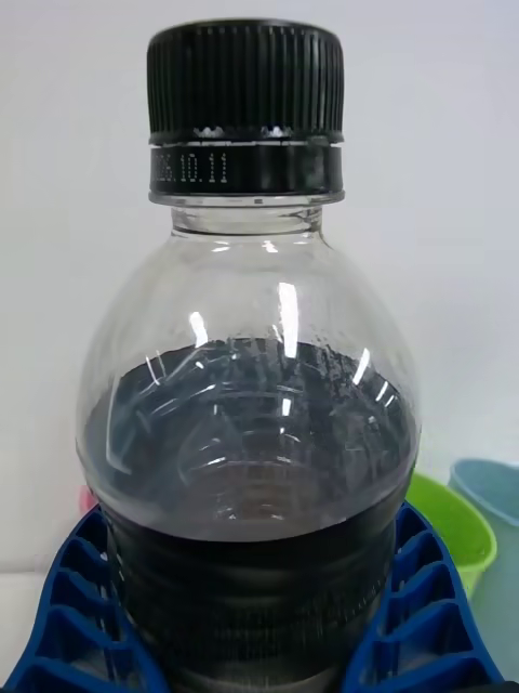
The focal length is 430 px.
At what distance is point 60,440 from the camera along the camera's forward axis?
44.8 cm

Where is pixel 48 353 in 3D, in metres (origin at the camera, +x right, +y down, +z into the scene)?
(-0.210, 0.005, 0.424)

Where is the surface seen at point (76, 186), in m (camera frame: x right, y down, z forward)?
(-0.169, -0.150, 0.392)

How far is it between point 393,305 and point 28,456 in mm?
427

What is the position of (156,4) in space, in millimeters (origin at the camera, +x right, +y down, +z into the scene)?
(-90, -302, 371)

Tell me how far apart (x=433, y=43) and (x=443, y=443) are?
0.445 m

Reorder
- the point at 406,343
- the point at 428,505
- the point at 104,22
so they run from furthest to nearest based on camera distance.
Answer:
the point at 406,343, the point at 428,505, the point at 104,22

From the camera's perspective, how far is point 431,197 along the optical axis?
45.4 cm

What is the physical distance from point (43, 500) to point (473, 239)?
557 millimetres

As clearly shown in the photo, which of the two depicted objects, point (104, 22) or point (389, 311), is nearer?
point (104, 22)

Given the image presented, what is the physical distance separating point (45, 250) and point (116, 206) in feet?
0.258

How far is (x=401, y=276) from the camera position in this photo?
470mm

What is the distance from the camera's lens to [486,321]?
50.6 centimetres

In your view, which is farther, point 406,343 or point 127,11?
point 406,343

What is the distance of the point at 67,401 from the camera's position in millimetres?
439

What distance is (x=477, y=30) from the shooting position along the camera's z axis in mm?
418

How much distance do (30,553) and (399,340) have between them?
0.483 m

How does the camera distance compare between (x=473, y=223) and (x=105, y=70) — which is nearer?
(x=105, y=70)

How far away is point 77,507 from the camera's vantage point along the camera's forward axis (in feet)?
1.548

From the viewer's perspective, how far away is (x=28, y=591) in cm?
46.3

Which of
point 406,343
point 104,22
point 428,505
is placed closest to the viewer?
point 104,22

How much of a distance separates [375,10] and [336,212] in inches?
7.31

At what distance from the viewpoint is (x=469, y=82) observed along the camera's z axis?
0.430 m
